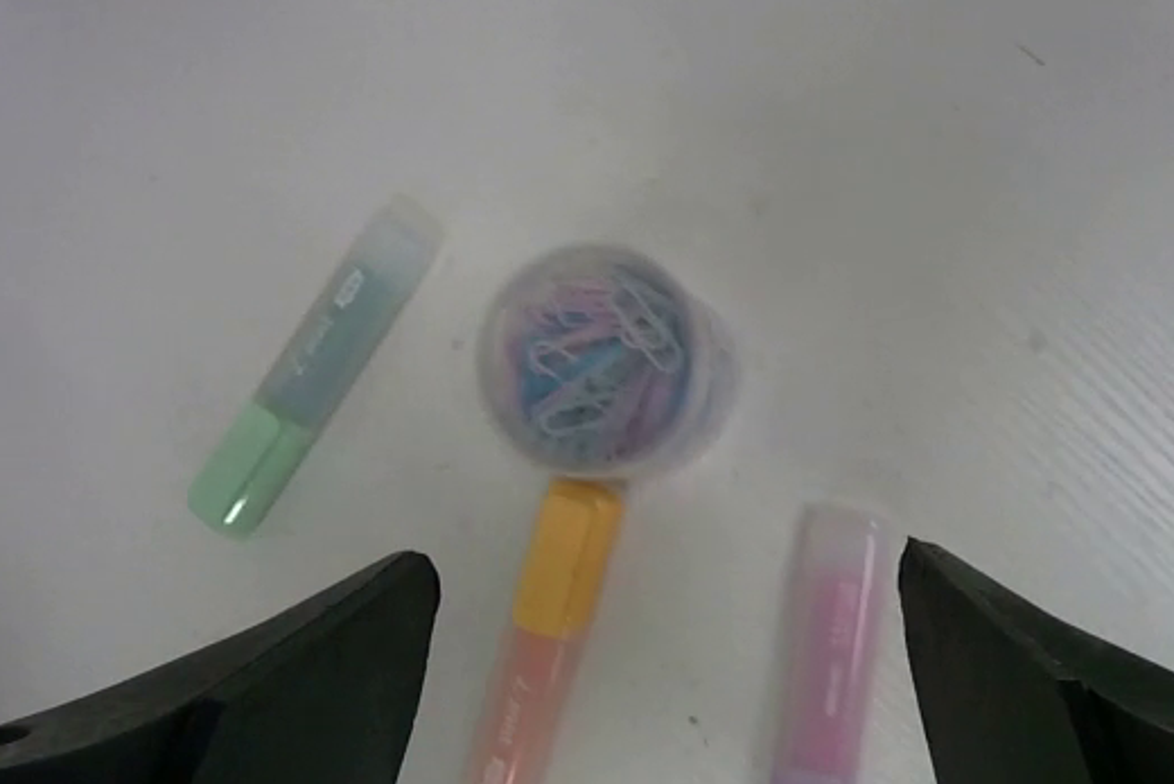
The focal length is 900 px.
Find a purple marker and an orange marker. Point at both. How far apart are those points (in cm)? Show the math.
Purple marker: at (836, 597), depth ≈ 24.8 cm
Orange marker: at (581, 518), depth ≈ 25.9 cm
Gap across the image ≈ 7.5 cm
Depth gap = 25.9 − 24.8 = 1.1 cm
Distance = √(gap across the image² + depth gap²) = √(7.5² + 1.1²) = 7.6 cm
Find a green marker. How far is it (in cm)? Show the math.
Position in the image: (389, 258)
Opposite edges: (210, 526), (422, 211)
Apparent size = √((422 − 210)² + (526 − 211)²) = 380 px
Real size ≈ 12.2 cm
Distance from the camera = focal length × real size ÷ apparent size = 900 × 12.2 ÷ 380 = 28.9 cm
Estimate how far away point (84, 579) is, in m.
0.306
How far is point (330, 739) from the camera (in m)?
0.108
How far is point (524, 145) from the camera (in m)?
0.280
